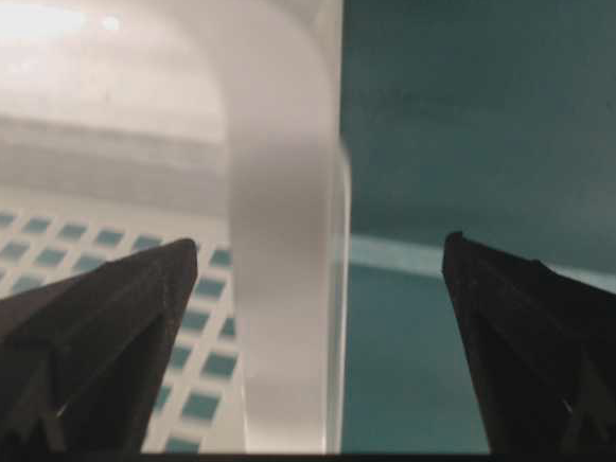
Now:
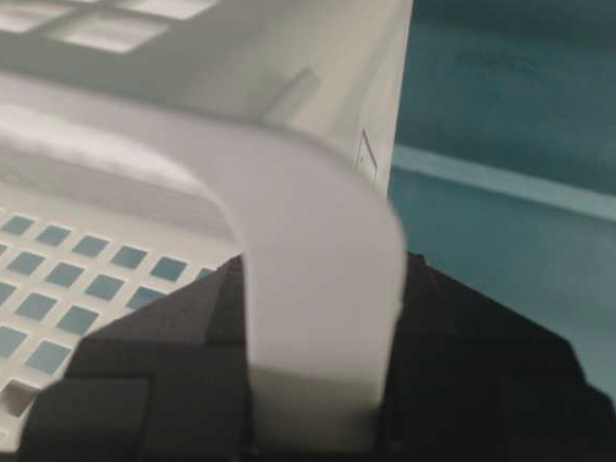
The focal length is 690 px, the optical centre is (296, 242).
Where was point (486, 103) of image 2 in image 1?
[394, 178]
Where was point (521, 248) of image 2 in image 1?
hidden
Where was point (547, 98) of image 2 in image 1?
[476, 163]
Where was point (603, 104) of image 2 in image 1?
[556, 165]
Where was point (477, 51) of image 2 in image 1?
[367, 112]
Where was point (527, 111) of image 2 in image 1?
[452, 184]
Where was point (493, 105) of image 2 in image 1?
[404, 180]
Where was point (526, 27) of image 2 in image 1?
[426, 72]
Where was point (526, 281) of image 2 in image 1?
hidden
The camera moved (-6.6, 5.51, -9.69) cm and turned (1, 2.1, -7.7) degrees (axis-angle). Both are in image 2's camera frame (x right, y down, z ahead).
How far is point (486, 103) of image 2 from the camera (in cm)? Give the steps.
Same point in image 1: (394, 178)
Lens distortion: small
Corrected for the turn = (394, 178) rotated by (-1, -2.1, 7.7) degrees = (375, 202)
Parallax in x = 375 - 486 = -111 px
Pixels from centre = 375 - 296 = 79 px
Depth = (focal length * move right - pixels from centre * move ahead) / parallax = (690 * (-6.6) - 79 * (-9.69)) / (-111) = (-4554 - (-765.51)) / (-111) = -3788.49 / (-111) = 34.1 cm
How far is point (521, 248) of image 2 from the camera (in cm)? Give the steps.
Same point in image 1: hidden, so can't triangulate
Estimated depth ≈ 37.8 cm
